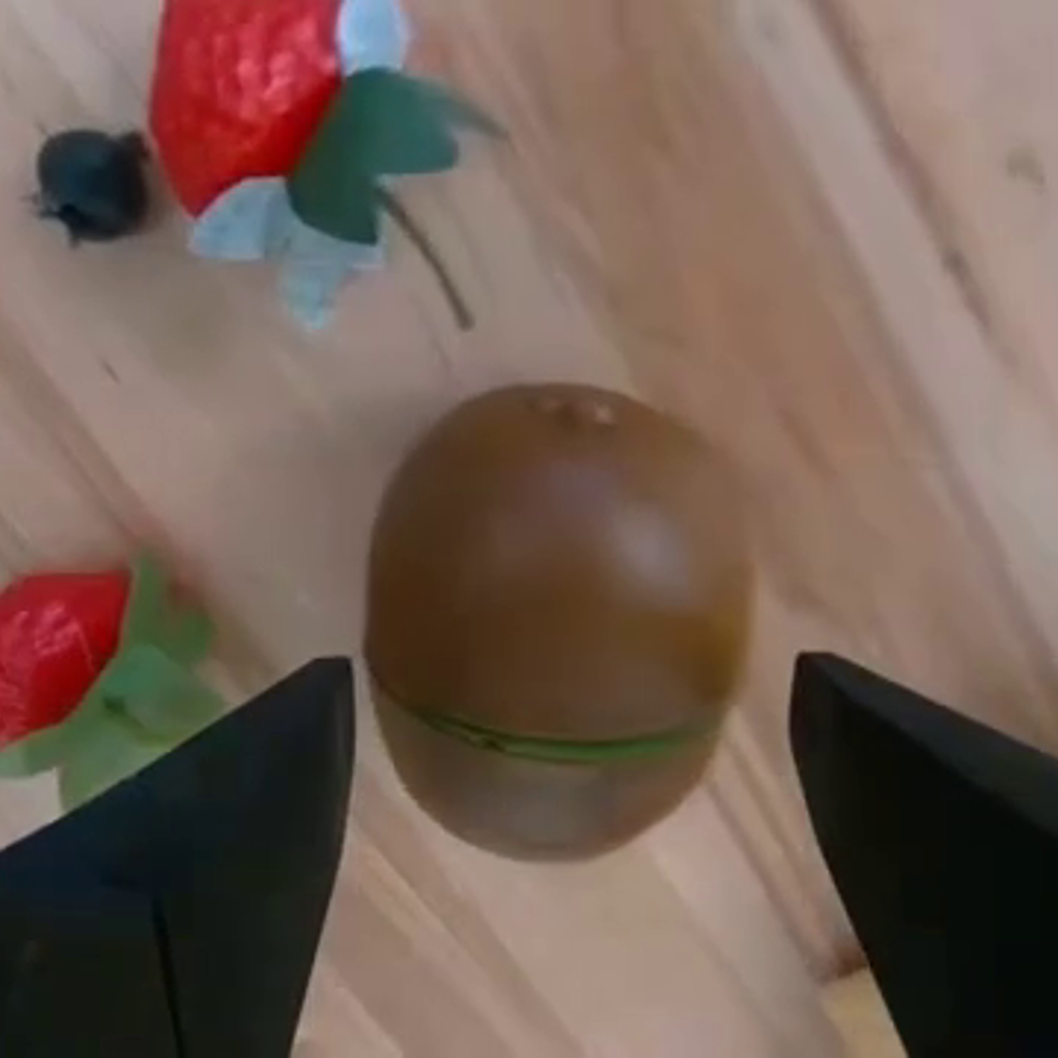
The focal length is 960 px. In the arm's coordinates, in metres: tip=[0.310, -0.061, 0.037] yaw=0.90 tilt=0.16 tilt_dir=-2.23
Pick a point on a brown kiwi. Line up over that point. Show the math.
Brown kiwi: at (559, 615)
Where the gripper would land: (583, 695)
Error right in the image ≈ -0.003 m
Error up in the image ≈ 0.009 m
Image right, in the arm's axes = (cos(yaw), sin(yaw)) = (cos(0.90), sin(0.90)) = (0.622, 0.783)
Image up, in the arm's axes = (-sin(yaw), cos(yaw)) = (-0.783, 0.622)
Move = error right * image right + error up * image up = -0.003 * (0.622, 0.783) + 0.009 * (-0.783, 0.622) = (-0.009, 0.003) m
New position = tip + move = (0.310, -0.061) + (-0.009, 0.003) = (0.301, -0.058) m
Length of the move = sqrt((-0.009)^2 + 0.003^2) = 0.009 m
Lined up before moving (within 0.02 m)? 0.009 < 0.02, so yes
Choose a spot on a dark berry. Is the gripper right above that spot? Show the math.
Dark berry: at (89, 180)
Where the gripper would land: (583, 695)
Error right in the image ≈ -0.072 m
Error up in the image ≈ 0.055 m
Image right, in the arm's axes = (cos(yaw), sin(yaw)) = (cos(0.90), sin(0.90)) = (0.622, 0.783)
Image up, in the arm's axes = (-sin(yaw), cos(yaw)) = (-0.783, 0.622)
Move = error right * image right + error up * image up = -0.072 * (0.622, 0.783) + 0.055 * (-0.783, 0.622) = (-0.088, -0.022) m
New position = tip + move = (0.310, -0.061) + (-0.088, -0.022) = (0.222, -0.083) m
Length of the move = sqrt((-0.088)^2 + (-0.022)^2) = 0.091 m
Lined up (within 0.02 m)? 0.091 >= 0.02, so no
